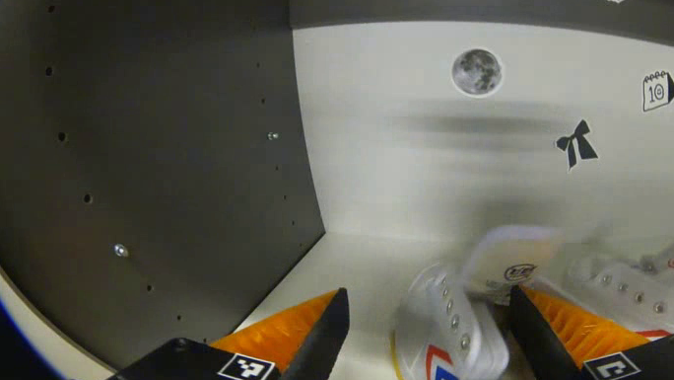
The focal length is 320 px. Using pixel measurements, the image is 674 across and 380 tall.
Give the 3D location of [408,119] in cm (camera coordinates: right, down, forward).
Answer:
(5.7, -6.5, 24.8)

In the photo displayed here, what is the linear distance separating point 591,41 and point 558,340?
0.230 meters

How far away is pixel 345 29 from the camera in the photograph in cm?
22.2

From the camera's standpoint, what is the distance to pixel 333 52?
0.238 metres

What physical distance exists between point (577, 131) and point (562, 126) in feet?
0.052

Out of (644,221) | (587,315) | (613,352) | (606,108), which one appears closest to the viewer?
(613,352)

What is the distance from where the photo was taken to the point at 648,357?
0.045 m

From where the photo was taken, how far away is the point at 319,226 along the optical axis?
348mm

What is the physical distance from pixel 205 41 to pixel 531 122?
0.812 feet

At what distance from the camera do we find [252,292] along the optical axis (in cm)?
23.9

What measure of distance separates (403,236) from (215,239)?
0.199 m

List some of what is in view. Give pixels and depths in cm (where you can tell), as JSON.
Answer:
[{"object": "back panel", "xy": [439, 166], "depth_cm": 26.3}, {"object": "matching white high-top shoe", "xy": [656, 288]}]

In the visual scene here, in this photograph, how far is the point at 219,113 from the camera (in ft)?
0.628

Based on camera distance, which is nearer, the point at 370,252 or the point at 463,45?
the point at 463,45

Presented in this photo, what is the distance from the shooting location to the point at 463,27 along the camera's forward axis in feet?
0.617

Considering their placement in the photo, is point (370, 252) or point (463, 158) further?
point (370, 252)

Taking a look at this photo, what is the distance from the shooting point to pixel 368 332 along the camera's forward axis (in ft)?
0.677

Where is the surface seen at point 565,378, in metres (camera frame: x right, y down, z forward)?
(0.061, 0.071, 0.062)
